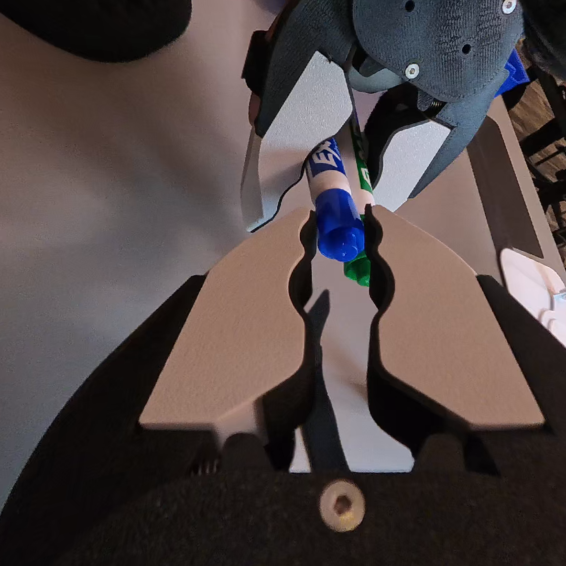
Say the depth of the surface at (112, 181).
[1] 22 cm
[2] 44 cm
1
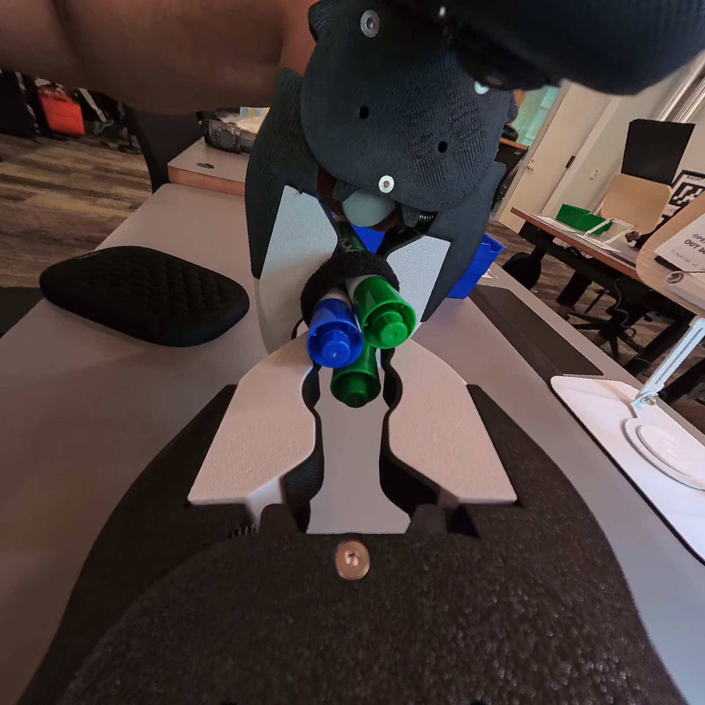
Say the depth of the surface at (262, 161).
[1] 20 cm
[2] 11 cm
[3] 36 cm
2
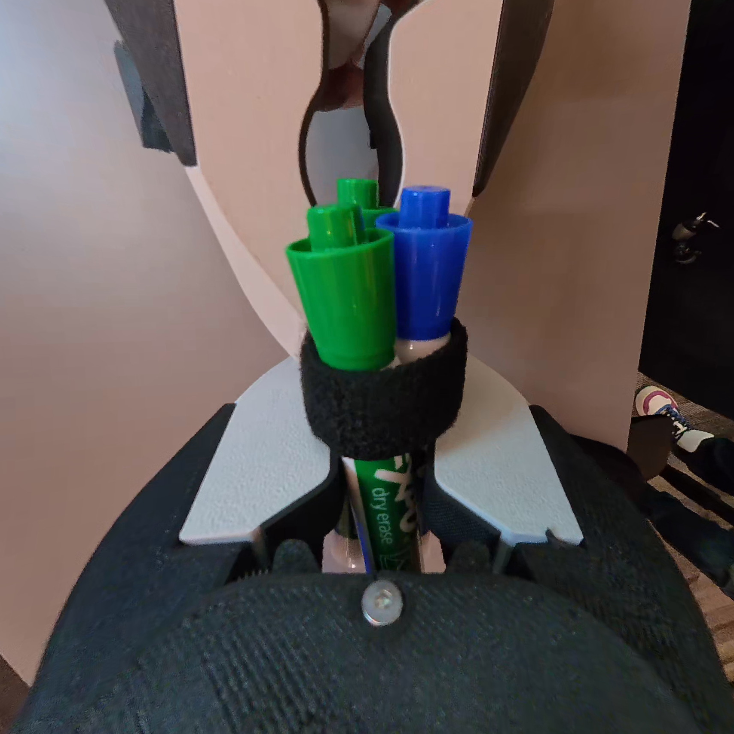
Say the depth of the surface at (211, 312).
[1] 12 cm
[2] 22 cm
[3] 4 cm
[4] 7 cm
2
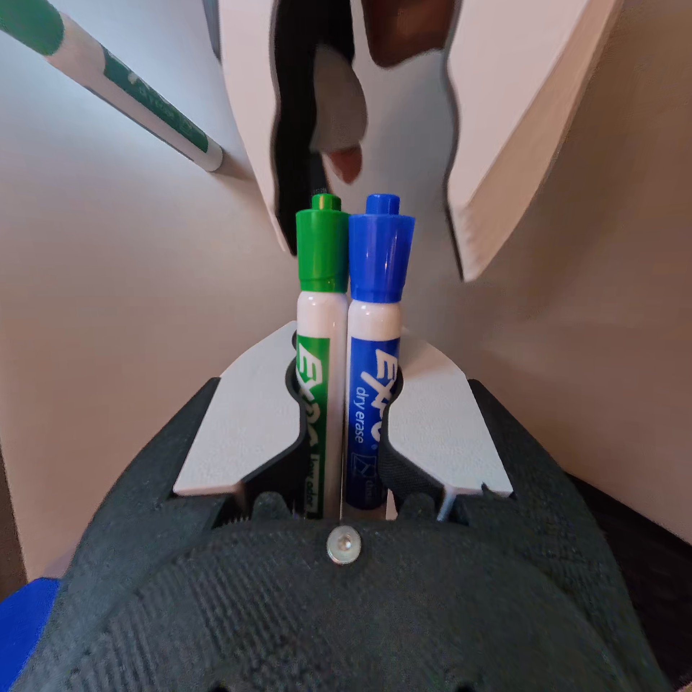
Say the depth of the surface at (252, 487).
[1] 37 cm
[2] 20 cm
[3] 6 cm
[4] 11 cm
3
